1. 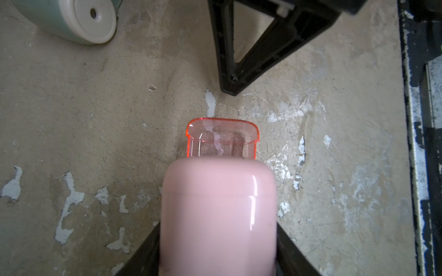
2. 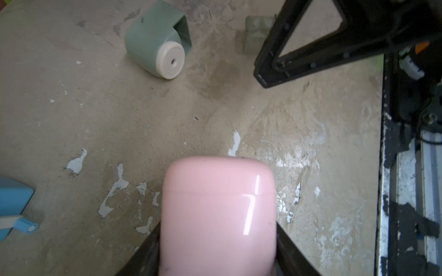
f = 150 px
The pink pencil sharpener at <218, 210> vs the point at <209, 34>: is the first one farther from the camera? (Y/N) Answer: N
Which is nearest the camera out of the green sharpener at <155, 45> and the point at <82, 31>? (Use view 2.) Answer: the green sharpener at <155, 45>
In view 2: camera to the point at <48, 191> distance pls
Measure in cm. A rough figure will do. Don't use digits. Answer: twenty centimetres
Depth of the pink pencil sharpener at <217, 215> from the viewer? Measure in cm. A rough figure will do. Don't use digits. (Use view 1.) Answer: six centimetres
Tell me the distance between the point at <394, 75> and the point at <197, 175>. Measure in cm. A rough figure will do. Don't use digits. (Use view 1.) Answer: twenty-one centimetres
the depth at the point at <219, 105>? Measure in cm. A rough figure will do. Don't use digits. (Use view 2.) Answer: twenty-three centimetres
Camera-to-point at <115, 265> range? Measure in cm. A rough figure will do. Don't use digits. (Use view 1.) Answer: fourteen centimetres
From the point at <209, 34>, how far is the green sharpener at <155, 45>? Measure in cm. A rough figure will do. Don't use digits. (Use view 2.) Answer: twelve centimetres
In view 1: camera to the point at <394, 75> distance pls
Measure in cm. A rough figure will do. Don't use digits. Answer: fifteen centimetres
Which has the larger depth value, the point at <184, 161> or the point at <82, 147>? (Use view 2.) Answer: the point at <82, 147>
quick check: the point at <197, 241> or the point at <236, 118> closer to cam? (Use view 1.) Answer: the point at <197, 241>
